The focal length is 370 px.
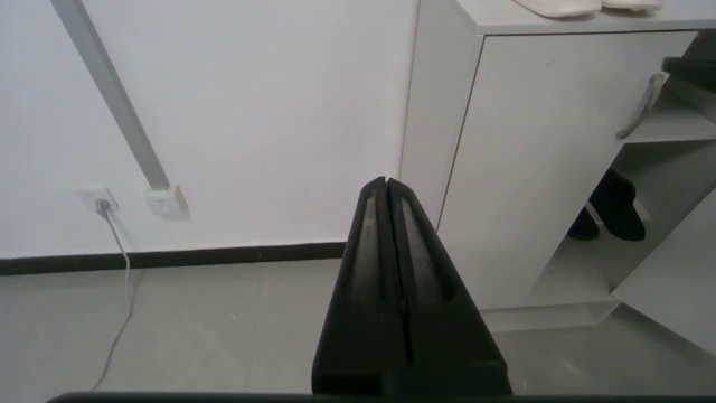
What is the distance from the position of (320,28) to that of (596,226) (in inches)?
24.34

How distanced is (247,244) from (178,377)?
0.339m

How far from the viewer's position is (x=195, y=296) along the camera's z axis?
94.9 cm

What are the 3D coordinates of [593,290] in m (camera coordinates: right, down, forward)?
(0.547, 0.193, 0.844)

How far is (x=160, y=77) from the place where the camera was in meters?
0.640

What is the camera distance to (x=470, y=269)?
0.666 metres

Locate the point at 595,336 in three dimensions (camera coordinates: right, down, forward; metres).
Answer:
(0.589, 0.319, 0.900)

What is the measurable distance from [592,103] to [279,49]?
0.474 m

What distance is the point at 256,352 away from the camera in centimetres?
86.0

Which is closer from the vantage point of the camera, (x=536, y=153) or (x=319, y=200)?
(x=536, y=153)

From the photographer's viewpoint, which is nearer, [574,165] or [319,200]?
[574,165]

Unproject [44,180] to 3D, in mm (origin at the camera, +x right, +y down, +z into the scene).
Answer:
(-668, -56, 782)

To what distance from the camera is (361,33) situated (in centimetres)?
61.0

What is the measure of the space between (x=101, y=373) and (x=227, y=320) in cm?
29.0

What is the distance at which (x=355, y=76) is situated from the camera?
0.662 m

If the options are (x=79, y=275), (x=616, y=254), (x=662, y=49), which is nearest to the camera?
(x=662, y=49)

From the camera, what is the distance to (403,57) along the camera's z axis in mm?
643

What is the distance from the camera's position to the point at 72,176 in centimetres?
77.8

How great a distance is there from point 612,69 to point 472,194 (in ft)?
0.697

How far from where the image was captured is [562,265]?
2.903 ft

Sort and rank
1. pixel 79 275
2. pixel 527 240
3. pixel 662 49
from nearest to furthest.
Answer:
1. pixel 662 49
2. pixel 527 240
3. pixel 79 275

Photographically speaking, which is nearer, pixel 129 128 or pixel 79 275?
pixel 129 128

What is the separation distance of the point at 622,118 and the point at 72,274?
1256mm
